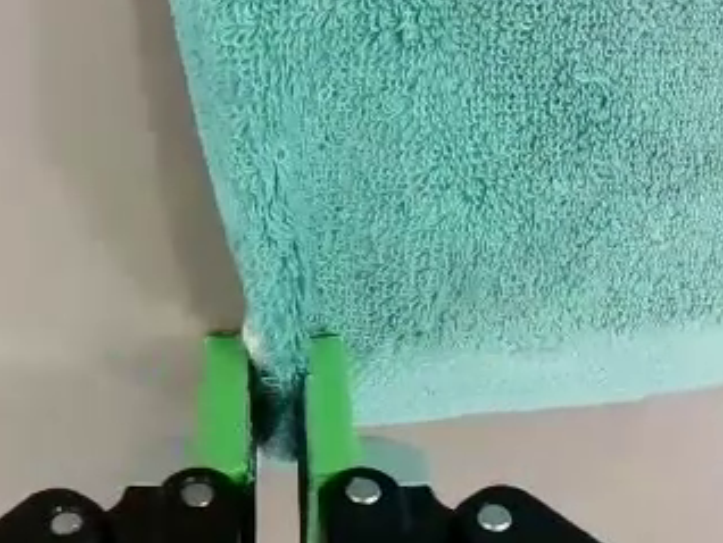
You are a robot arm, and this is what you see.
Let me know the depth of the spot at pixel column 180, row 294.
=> approx. 15.0 cm
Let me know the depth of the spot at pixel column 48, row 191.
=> approx. 13.6 cm
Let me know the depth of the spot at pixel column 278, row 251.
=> approx. 14.3 cm
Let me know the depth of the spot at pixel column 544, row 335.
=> approx. 16.5 cm
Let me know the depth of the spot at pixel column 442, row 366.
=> approx. 16.3 cm
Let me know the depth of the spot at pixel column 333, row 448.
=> approx. 12.5 cm
